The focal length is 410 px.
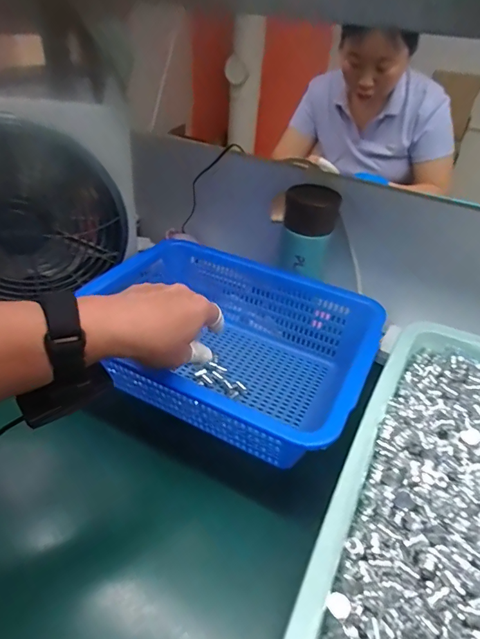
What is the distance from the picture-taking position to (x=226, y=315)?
0.655 metres

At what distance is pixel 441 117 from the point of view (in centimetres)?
107.1

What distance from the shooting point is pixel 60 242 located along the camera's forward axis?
58.0 centimetres

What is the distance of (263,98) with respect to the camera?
2078mm

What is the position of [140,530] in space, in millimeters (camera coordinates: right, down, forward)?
(-127, 269, 527)

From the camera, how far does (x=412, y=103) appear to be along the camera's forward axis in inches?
41.22

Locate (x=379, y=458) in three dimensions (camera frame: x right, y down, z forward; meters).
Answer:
(0.122, 0.120, 0.358)

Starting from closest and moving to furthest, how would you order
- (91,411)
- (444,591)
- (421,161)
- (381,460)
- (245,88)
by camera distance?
(444,591) < (381,460) < (91,411) < (421,161) < (245,88)

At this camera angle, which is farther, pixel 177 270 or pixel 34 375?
pixel 177 270

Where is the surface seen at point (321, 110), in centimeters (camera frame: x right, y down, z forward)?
(23.2, -59.8, 117.6)

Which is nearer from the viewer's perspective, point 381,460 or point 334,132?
point 381,460

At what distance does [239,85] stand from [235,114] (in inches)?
6.58

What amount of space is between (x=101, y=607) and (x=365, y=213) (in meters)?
0.605

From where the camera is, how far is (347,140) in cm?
114.5

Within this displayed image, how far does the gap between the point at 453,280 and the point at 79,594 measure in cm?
63.8

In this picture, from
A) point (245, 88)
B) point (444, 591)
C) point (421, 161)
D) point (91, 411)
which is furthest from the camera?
point (245, 88)

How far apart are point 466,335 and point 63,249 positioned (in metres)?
0.541

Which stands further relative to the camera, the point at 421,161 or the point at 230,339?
the point at 421,161

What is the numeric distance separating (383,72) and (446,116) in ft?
0.789

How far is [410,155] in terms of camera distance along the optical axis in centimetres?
112.3

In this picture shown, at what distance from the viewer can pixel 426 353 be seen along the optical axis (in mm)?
488

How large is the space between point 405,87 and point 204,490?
1054 millimetres

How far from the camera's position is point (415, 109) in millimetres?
1051
